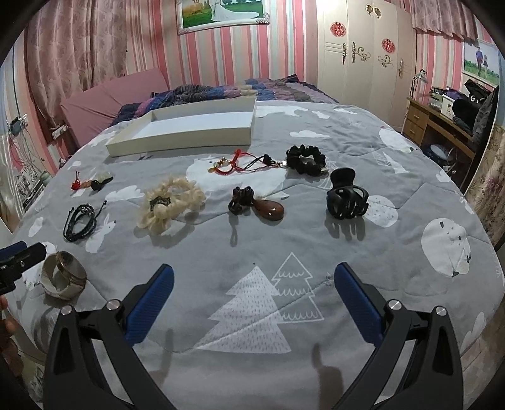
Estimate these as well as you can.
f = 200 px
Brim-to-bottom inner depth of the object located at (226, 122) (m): 0.033
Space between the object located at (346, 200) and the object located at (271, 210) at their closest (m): 0.049
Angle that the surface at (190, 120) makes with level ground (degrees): 2
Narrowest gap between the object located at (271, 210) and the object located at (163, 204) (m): 0.028
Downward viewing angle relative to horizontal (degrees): 43
